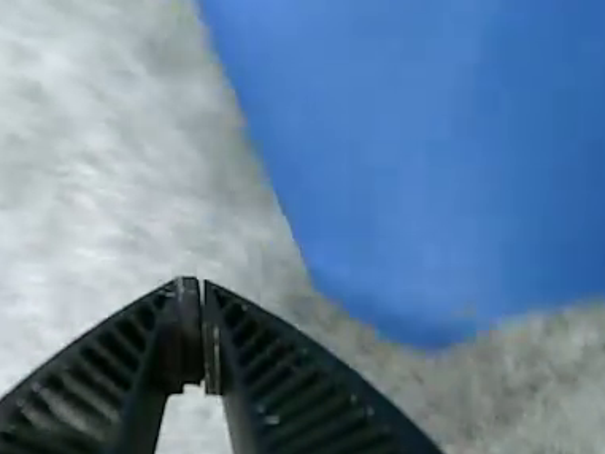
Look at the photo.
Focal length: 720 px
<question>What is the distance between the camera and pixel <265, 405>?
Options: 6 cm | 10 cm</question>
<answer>10 cm</answer>
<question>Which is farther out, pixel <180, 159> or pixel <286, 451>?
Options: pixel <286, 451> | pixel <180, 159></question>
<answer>pixel <180, 159></answer>
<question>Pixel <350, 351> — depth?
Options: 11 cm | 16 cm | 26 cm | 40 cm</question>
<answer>16 cm</answer>
